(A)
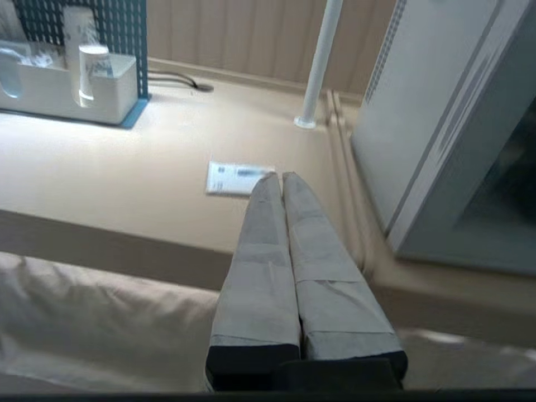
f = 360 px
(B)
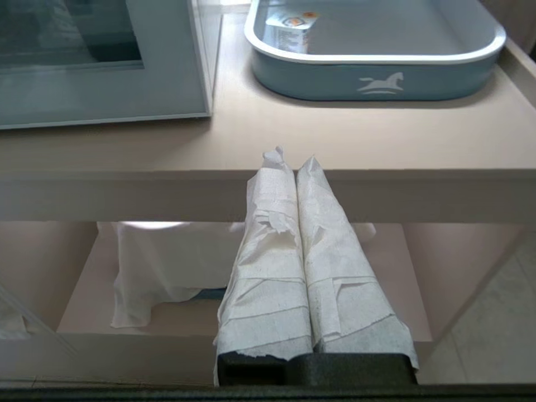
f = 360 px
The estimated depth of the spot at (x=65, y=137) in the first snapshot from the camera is 67 cm.
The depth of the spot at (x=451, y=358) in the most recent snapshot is 112 cm.
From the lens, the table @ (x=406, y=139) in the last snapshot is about 42 cm away.
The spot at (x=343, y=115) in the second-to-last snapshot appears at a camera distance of 98 cm.
